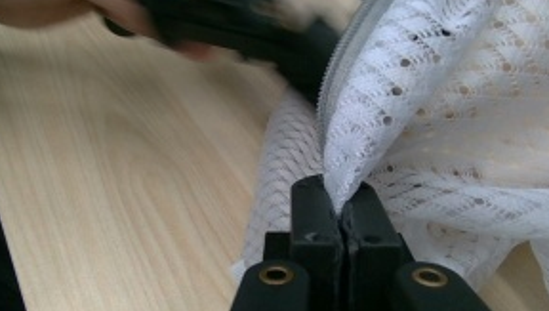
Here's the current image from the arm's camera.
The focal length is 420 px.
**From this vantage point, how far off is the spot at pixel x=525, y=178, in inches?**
4.7in from the camera.

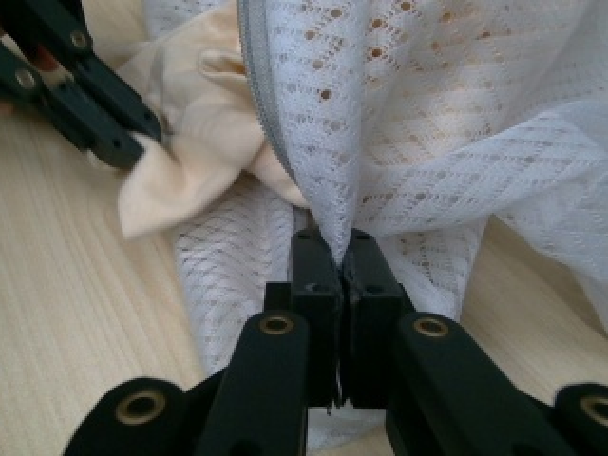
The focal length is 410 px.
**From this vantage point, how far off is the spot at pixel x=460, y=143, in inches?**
4.7in from the camera.

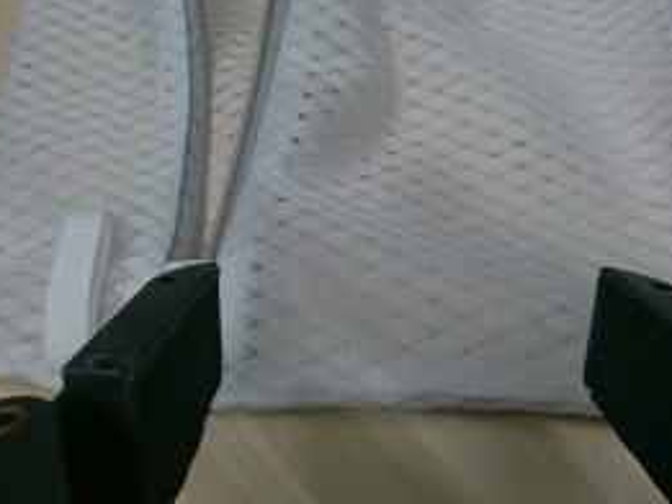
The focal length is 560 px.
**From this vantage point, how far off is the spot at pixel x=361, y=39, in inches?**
6.1in from the camera.

